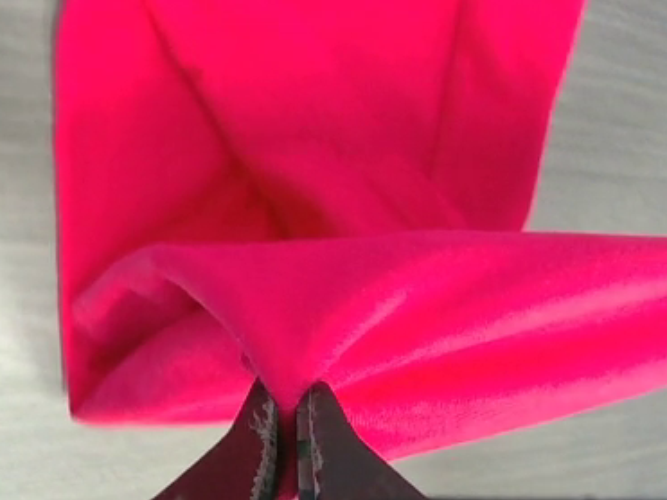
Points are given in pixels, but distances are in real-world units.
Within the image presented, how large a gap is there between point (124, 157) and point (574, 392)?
0.609 feet

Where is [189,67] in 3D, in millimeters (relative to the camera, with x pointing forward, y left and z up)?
(275, 55, 70)

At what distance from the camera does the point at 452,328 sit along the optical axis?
18.1cm

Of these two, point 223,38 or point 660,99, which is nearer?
point 223,38

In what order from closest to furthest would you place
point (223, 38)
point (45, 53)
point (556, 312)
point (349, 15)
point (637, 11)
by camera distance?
1. point (556, 312)
2. point (45, 53)
3. point (223, 38)
4. point (349, 15)
5. point (637, 11)

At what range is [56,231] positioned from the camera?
272mm

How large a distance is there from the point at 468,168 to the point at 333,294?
0.695 feet

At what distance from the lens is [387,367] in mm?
173

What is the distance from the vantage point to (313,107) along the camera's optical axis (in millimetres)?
304

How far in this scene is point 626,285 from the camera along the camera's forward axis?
20.6cm

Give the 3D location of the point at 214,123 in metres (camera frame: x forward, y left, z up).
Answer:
(0.291, 0.049, 0.051)

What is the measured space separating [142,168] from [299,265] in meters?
0.136

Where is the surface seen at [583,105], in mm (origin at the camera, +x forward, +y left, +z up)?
(391, -134, 77)

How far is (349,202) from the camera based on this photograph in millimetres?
313

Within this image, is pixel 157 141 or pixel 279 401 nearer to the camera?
pixel 279 401

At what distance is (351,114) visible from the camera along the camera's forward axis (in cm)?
31.4

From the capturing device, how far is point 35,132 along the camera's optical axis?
0.847 feet

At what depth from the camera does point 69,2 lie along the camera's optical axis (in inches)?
9.77

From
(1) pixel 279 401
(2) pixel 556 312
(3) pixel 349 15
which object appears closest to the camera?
(1) pixel 279 401

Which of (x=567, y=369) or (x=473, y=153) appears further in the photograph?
(x=473, y=153)

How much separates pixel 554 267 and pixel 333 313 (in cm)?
7.5

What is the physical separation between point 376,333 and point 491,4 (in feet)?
0.709

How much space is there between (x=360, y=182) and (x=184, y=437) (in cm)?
14.5
